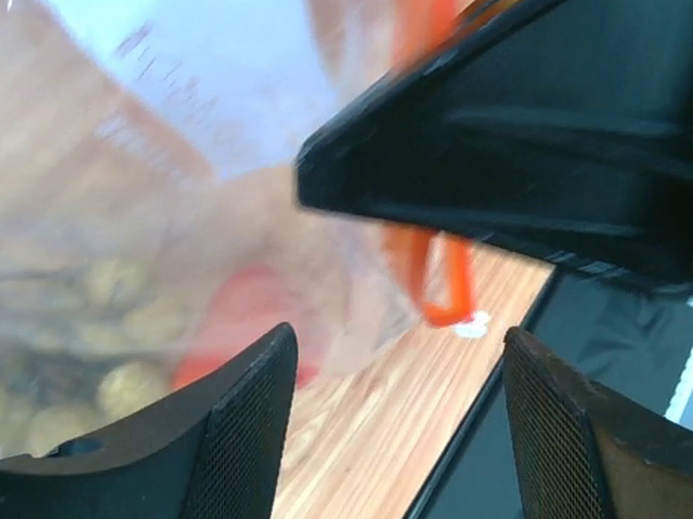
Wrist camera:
Query: camera to the surface at <365, 119> distance pls
Reply in plain English.
Result: The surface at <365, 119> sits about 10.6 centimetres away.
Query: camera to the bag at pixel <141, 129> distance pls
Reply in plain English.
Result: The bag at pixel <141, 129> sits about 34.1 centimetres away.
Query: camera to the surface at <444, 202> distance pls
Reply in plain English.
Result: The surface at <444, 202> sits about 11.1 centimetres away.
